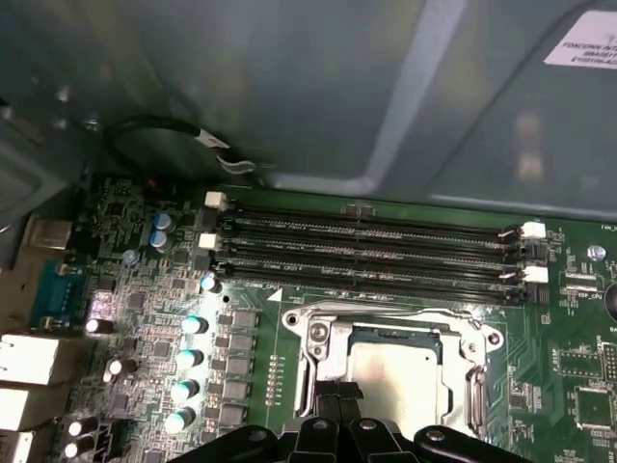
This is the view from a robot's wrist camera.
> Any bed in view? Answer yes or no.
no
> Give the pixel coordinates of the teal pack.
I can't see the teal pack here.
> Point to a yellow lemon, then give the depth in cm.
I don't see any yellow lemon in this image.
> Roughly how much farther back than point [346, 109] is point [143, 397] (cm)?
4.1 centimeters
